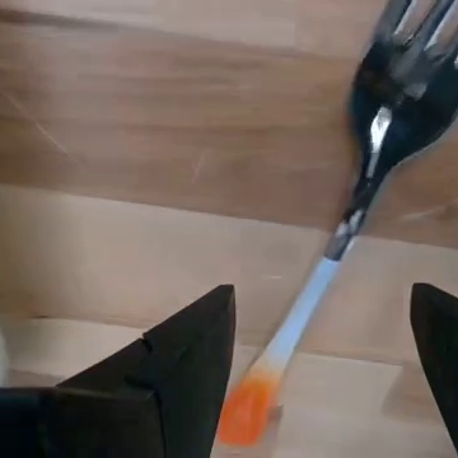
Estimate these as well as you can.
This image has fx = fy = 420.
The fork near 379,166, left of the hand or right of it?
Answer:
Right
